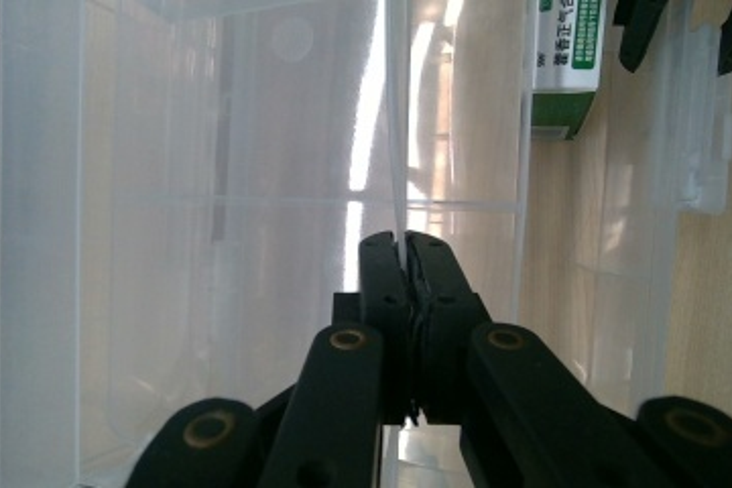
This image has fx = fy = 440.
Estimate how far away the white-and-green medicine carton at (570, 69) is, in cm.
16.1
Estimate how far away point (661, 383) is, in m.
0.241
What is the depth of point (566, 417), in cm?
5.5
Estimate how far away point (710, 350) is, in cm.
23.4
